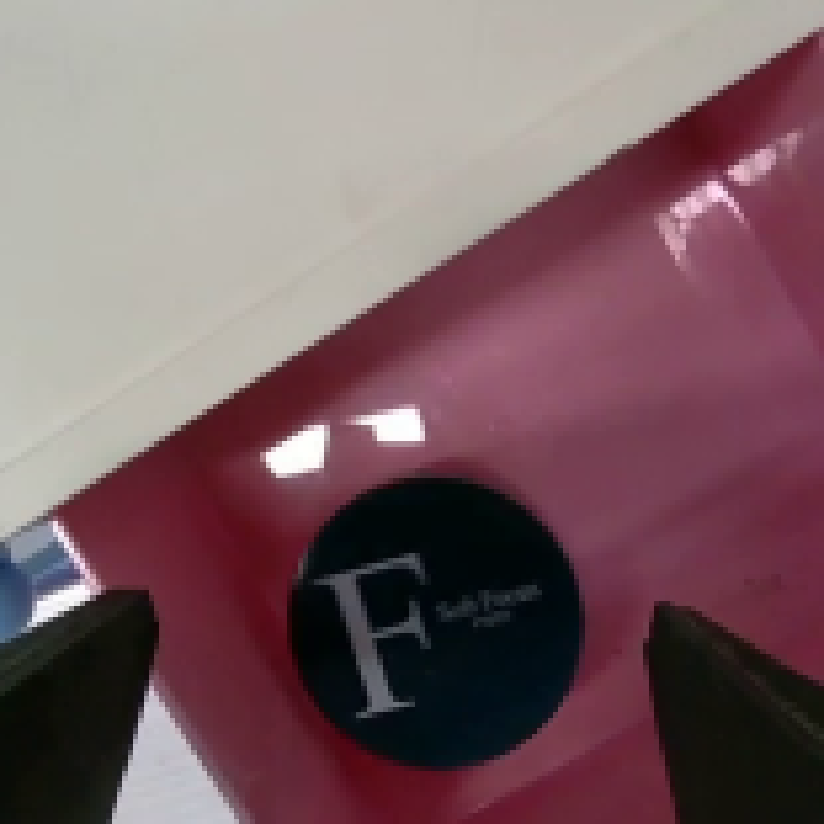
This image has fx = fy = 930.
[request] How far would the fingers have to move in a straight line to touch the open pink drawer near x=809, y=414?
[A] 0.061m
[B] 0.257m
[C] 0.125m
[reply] [C] 0.125m
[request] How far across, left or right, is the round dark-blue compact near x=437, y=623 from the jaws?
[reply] Right: 0.007m
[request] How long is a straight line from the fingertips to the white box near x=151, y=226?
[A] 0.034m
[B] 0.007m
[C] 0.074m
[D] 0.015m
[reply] [C] 0.074m
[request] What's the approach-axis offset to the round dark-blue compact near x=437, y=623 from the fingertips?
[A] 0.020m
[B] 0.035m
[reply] [B] 0.035m
